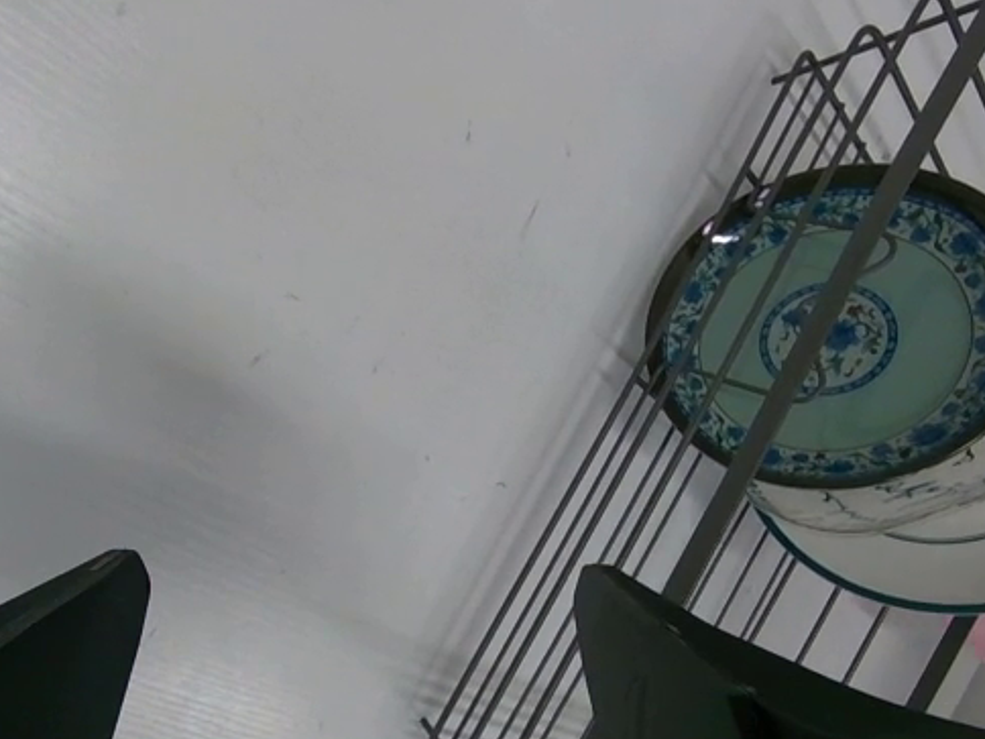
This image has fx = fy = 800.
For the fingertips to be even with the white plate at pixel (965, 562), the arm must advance 13 cm.
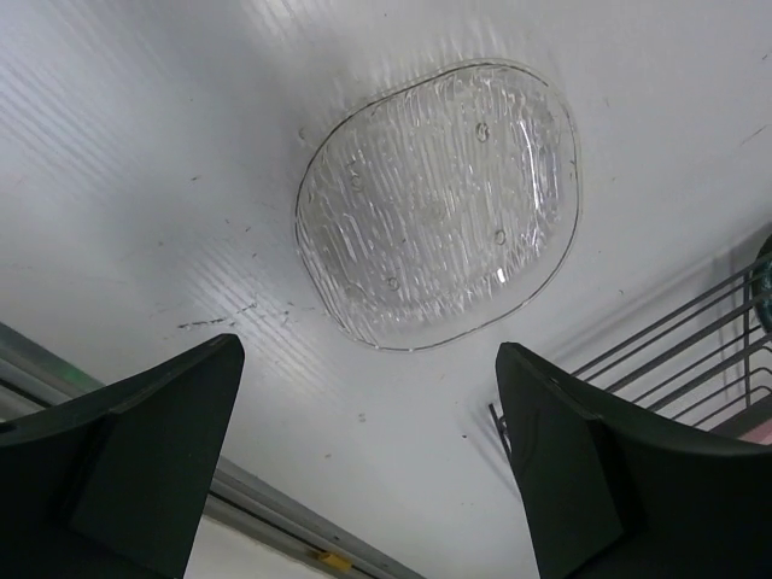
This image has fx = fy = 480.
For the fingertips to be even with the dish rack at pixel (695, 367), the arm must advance 13 cm.
